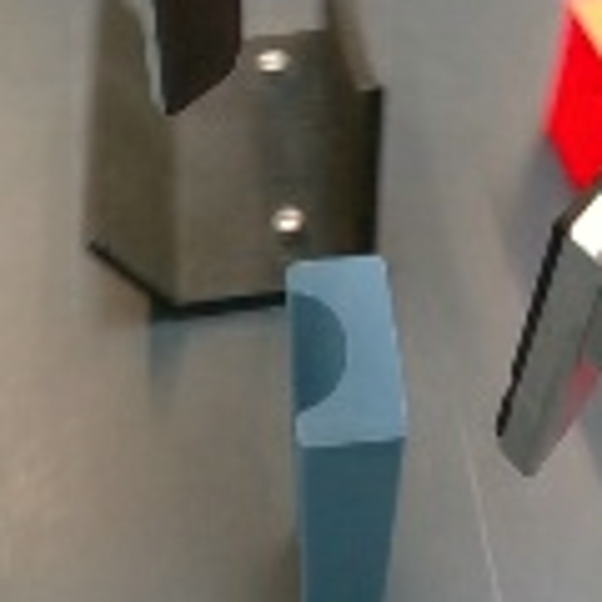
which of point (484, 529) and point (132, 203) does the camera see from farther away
Point (132, 203).
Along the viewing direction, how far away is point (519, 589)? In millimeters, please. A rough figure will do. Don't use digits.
Two hundred forty-nine millimetres.
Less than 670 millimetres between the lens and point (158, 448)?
Yes.
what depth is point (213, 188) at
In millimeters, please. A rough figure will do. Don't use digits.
Three hundred thirty millimetres.
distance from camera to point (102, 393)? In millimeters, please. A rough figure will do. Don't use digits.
Two hundred ninety millimetres.
